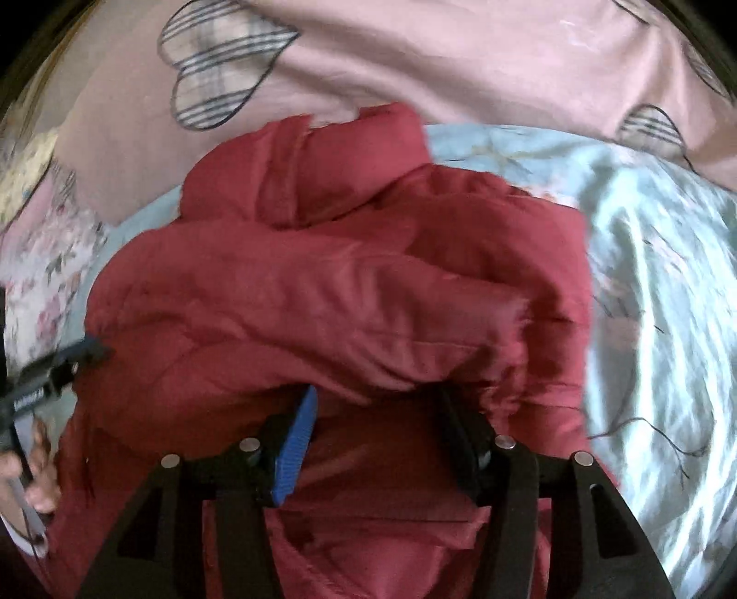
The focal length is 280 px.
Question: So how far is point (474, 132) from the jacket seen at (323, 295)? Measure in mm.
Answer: about 273 mm

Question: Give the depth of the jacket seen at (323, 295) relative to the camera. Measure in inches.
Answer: about 4.3 in

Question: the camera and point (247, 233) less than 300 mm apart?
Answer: yes

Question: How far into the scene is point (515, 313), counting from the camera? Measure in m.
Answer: about 0.097 m

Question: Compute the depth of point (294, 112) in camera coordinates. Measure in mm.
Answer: about 267 mm

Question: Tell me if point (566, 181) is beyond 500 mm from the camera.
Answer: no

